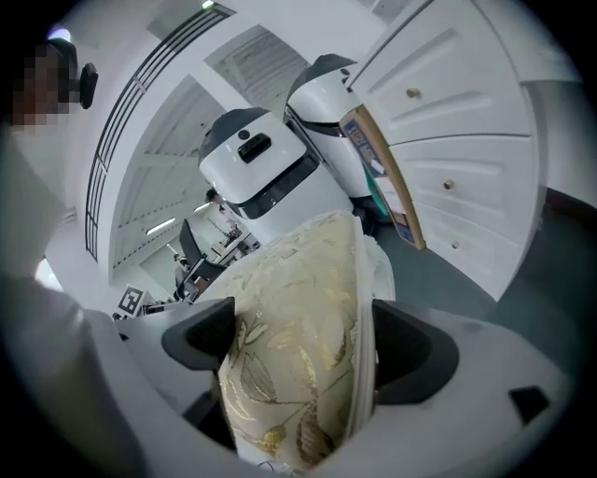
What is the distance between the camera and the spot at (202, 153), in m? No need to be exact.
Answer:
Somewhere near 0.55 metres.
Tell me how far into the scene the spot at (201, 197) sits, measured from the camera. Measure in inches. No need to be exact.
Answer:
Depth: 201 inches.
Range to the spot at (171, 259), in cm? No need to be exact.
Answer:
425 centimetres.
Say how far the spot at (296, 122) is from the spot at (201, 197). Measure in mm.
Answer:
My estimate is 6046 millimetres.
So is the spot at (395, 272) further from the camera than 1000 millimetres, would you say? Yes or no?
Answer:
no
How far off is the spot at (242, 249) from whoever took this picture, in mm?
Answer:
About 1757 millimetres from the camera.
